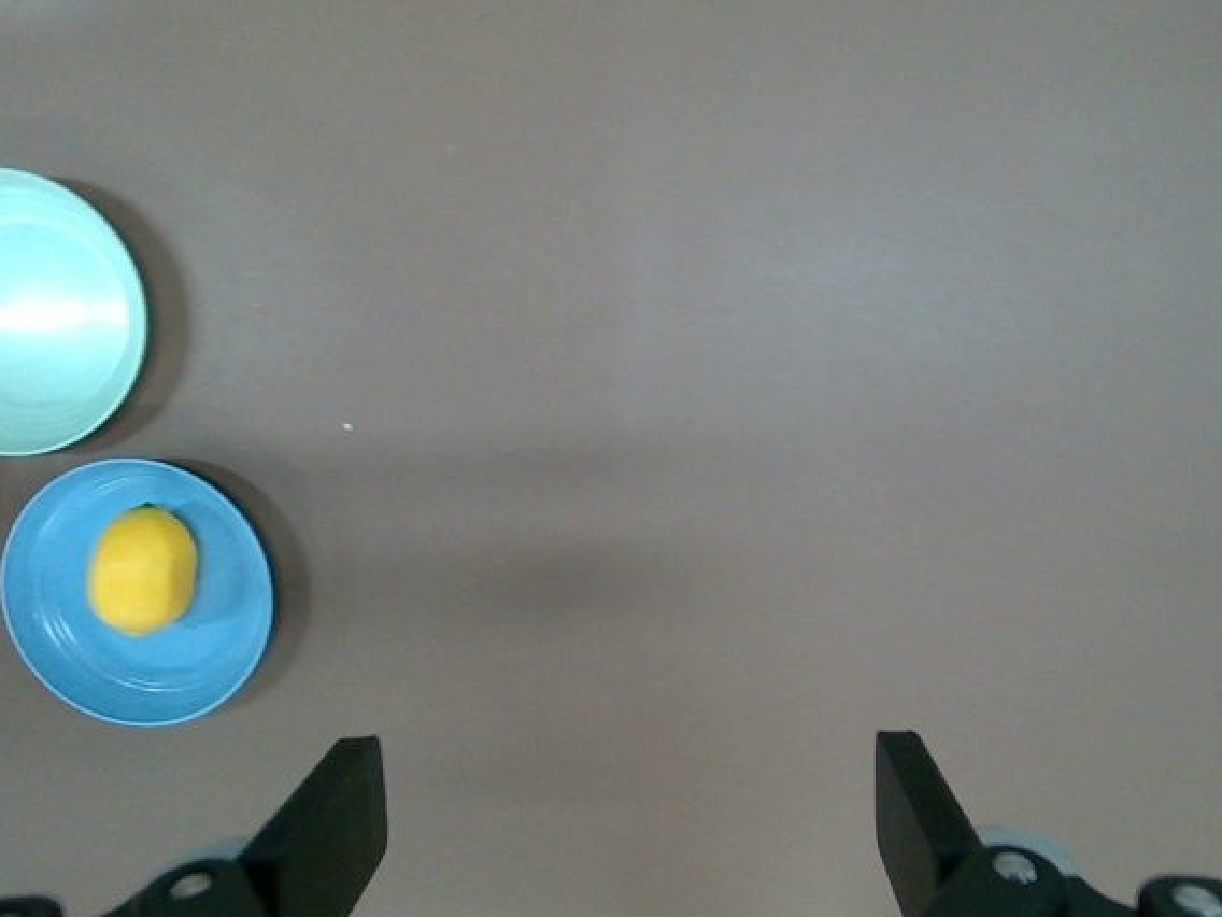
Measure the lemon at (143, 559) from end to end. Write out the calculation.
Physical size ≈ 8.8 cm
Opposite edges: (143, 506), (143, 633)
Size in pixels = 633 − 506 = 127 px
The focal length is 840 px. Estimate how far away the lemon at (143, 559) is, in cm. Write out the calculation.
Depth = focal length × physical size / size in pixels = 840 × 8.8 / 127 = 58.2 cm
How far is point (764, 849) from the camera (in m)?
0.63
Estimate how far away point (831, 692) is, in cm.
61.2
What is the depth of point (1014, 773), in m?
0.61
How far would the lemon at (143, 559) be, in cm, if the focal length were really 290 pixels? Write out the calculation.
Depth = focal length × physical size / size in pixels = 290 × 8.8 / 127 = 20.1 cm
